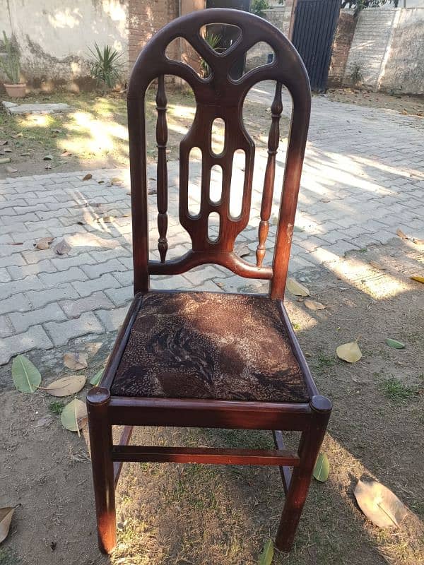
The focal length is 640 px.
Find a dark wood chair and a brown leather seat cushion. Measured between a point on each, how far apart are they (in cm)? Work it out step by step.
Dark wood chair: at (210, 326), depth ≈ 141.2 cm
Brown leather seat cushion: at (209, 350), depth ≈ 133.3 cm
Difference across the image ≈ 4.5 cm
Depth difference = 141.2 - 133.3 = 7.9 cm
Straight-line distance = √(difference across the image² + depth difference²) = √(4.5² + 7.9²) = 9.1 cm
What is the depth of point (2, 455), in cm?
156.5
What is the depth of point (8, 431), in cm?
162.4
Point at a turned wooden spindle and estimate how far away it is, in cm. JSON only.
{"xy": [162, 168], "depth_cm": 147.3}
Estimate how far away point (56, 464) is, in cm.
155.4
